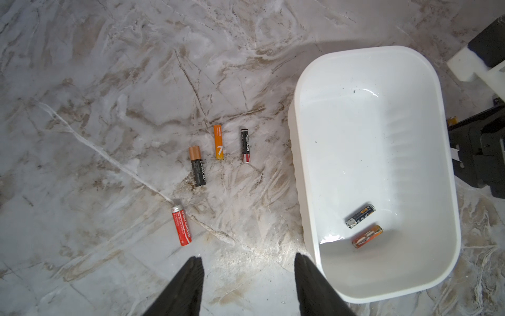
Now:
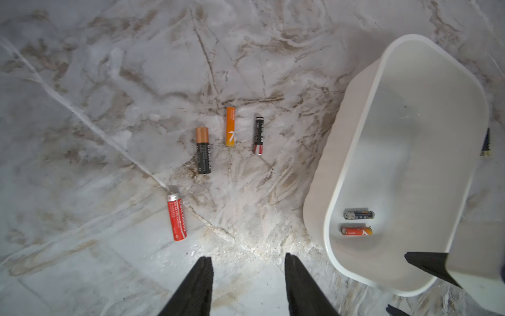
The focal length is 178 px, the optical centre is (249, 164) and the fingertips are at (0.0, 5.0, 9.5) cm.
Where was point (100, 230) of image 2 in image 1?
[123, 241]
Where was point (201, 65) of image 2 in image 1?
[188, 94]
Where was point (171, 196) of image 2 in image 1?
[174, 208]
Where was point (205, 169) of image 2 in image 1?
[200, 182]
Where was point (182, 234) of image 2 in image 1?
[187, 239]
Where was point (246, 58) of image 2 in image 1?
[226, 80]
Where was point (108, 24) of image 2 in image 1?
[114, 78]
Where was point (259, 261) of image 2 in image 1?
[259, 259]
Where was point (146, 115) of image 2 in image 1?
[149, 144]
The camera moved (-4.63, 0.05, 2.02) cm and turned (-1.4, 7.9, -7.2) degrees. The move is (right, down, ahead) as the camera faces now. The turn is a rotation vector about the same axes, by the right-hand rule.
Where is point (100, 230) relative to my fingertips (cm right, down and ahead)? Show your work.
Same point in image 1: (123, 241)
Lens distortion: small
Without the rotation = (123, 241) rotated by (1.4, -7.9, 7.2) degrees = (74, 225)
Shift in x = 74 - 100 = -26 px
Pixels from centre = 74 - 249 = -175 px
Depth = (focal length × move right - pixels from centre × move ahead) / shift = (178 × (-4.63) - (-175) × 2.02) / (-26) = (-824.14 - (-353.5)) / (-26) = -470.64 / (-26) = 18.1 cm
Right of the camera ≈ -15.3 cm
Down from the camera ≈ 6.3 cm
Offset = (right, down, depth) - fingertips = (-15.3, 6.3, 18.1) - (0.0, 5.0, 9.5) = (-15.3, 1.3, 8.6) cm
Between the fingers? no
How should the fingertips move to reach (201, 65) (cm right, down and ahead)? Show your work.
Same point in image 1: (188, 94)
Lens distortion: small
Without the rotation = (188, 94) rotated by (1.4, -7.9, 7.2) degrees = (169, 76)
Shift in x = 169 - 201 = -32 px
Pixels from centre = 169 - 249 = -80 px
Depth = (focal length × move right - pixels from centre × move ahead) / shift = (178 × (-4.63) - (-80) × 2.02) / (-32) = (-824.14 - (-161.6)) / (-32) = -662.54 / (-32) = 20.7 cm
Right of the camera ≈ -5.7 cm
Down from the camera ≈ -10.8 cm
Offset = (right, down, depth) - fingertips = (-5.7, -10.8, 20.7) - (0.0, 5.0, 9.5) = (-5.7, -15.8, 11.2) cm
Between the fingers? no
